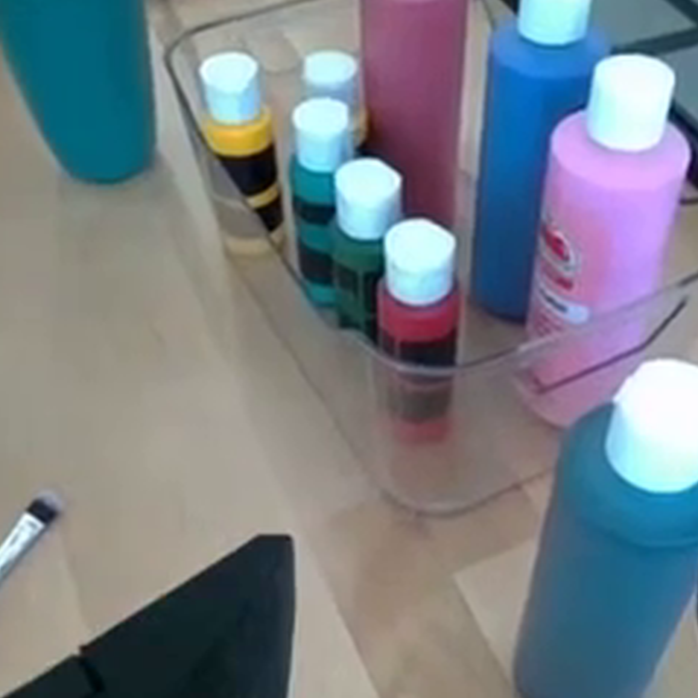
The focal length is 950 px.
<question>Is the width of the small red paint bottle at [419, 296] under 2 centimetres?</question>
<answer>no</answer>
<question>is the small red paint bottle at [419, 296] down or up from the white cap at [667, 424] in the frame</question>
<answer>up</answer>
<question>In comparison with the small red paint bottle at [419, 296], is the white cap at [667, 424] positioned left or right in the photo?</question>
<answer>right</answer>
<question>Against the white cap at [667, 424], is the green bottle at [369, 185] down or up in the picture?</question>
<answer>up</answer>
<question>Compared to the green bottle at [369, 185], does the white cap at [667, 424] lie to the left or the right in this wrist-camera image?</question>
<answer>right</answer>
